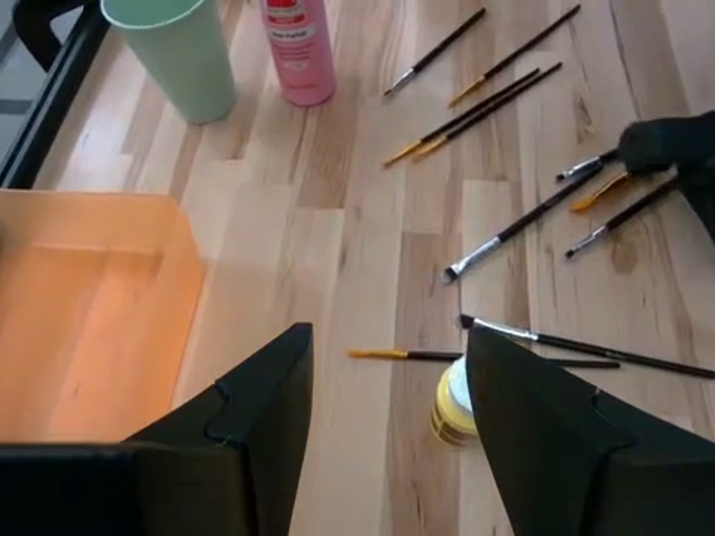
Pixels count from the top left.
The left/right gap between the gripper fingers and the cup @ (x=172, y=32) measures 0.135 meters left.
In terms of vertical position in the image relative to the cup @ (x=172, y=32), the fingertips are further down.
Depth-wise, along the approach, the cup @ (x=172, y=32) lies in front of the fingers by 0.276 meters.
